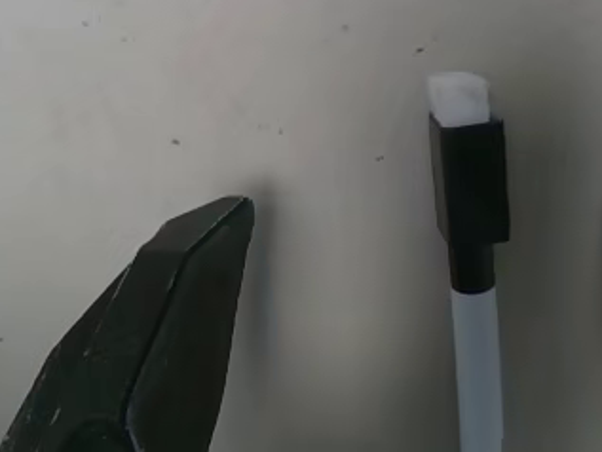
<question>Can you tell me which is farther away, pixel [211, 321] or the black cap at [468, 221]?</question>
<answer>the black cap at [468, 221]</answer>
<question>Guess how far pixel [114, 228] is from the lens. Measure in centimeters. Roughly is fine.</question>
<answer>14 cm</answer>
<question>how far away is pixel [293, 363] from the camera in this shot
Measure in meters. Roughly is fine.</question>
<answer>0.15 m</answer>
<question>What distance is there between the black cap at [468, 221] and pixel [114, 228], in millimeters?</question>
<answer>63 mm</answer>
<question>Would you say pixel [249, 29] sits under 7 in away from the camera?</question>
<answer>yep</answer>
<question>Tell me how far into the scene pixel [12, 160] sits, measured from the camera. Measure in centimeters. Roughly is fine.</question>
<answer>13 cm</answer>
